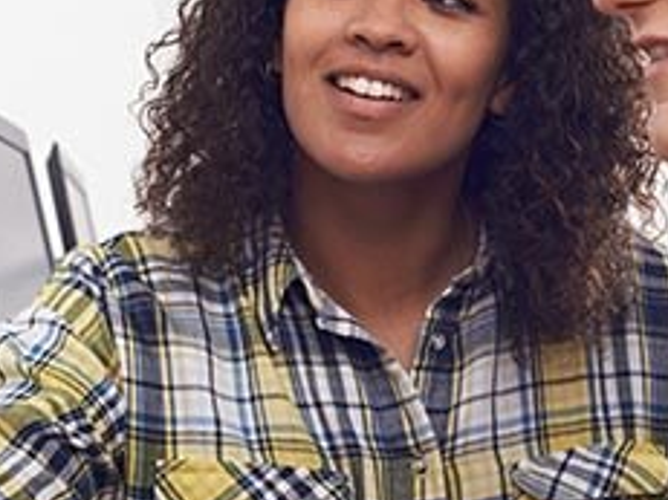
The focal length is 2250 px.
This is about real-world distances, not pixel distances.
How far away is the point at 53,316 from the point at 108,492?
0.38 feet

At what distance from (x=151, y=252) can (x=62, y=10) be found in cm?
199

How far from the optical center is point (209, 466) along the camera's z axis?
1.43 metres

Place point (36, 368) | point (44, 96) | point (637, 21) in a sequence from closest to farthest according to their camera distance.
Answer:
point (637, 21)
point (36, 368)
point (44, 96)

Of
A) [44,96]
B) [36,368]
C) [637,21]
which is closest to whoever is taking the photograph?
[637,21]

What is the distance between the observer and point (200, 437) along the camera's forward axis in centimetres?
143

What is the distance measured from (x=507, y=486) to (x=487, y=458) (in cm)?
2

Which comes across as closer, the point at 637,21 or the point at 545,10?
the point at 637,21

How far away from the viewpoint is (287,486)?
145 cm

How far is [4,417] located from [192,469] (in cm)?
16

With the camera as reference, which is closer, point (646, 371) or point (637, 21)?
point (637, 21)

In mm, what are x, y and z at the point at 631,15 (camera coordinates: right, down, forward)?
(148, -116, 1110)

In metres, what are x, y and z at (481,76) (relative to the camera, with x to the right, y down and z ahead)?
(0.10, -0.12, 1.52)

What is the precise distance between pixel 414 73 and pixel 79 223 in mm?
1248

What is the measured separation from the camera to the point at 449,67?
149 cm

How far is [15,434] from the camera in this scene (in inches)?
51.4

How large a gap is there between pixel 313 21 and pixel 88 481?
34 cm

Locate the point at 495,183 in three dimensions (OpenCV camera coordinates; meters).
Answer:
(0.11, -0.05, 1.57)

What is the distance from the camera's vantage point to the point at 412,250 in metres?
1.54

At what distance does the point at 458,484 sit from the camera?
4.83 ft

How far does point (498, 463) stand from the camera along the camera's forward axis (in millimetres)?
1479

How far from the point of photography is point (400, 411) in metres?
1.47

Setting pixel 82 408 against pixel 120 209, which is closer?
pixel 82 408
